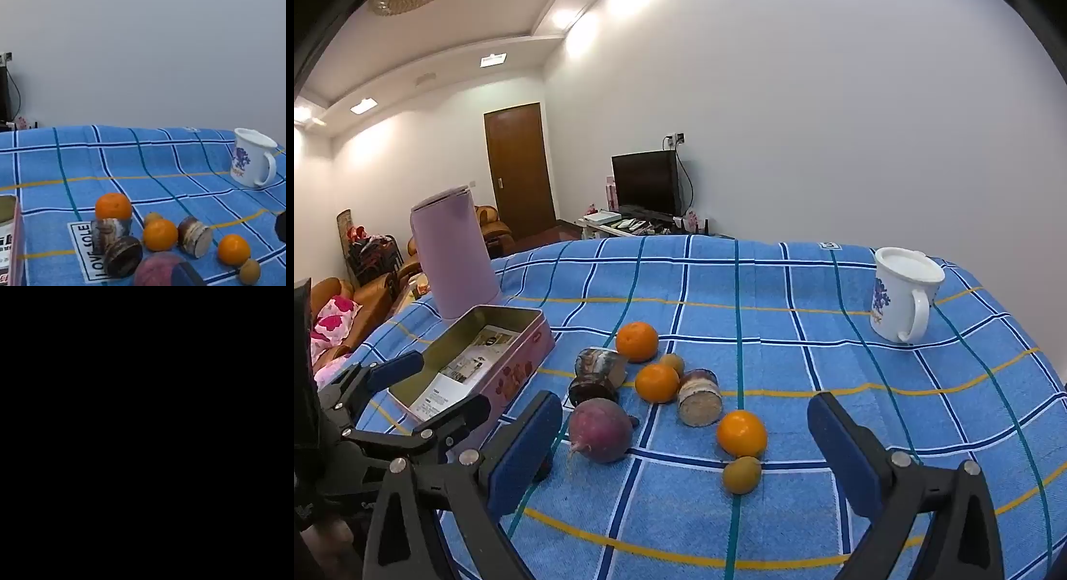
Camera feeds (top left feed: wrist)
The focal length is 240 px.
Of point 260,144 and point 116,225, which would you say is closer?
point 116,225

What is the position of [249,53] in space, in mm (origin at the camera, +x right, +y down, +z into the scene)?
(642, -533, 1240)

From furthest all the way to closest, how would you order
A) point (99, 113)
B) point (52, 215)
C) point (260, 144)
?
point (99, 113)
point (260, 144)
point (52, 215)

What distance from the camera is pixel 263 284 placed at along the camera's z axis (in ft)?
0.72

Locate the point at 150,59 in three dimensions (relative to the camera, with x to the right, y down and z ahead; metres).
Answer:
(0.071, -0.501, 1.403)

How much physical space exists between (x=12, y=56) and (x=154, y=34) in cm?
108.4

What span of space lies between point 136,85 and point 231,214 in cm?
122.1

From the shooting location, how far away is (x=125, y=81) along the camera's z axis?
1480mm

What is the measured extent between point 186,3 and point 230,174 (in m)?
1.16

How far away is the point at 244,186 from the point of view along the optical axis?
18.29 inches

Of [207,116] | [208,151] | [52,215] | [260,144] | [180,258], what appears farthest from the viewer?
[207,116]

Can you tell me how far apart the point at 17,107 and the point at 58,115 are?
380 millimetres

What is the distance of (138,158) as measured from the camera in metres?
0.47

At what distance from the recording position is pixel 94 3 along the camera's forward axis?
4.512 ft

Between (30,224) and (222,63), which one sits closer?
(30,224)

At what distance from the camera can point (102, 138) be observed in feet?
1.52

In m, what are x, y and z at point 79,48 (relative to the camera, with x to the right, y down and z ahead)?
(-0.372, -0.637, 1.484)

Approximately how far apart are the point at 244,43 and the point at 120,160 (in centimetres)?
119.5

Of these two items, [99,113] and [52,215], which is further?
[99,113]

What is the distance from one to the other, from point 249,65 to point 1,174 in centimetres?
136.0

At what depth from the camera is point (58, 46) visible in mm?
1511

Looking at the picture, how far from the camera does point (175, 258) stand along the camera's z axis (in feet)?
0.62

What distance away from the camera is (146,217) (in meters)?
0.29
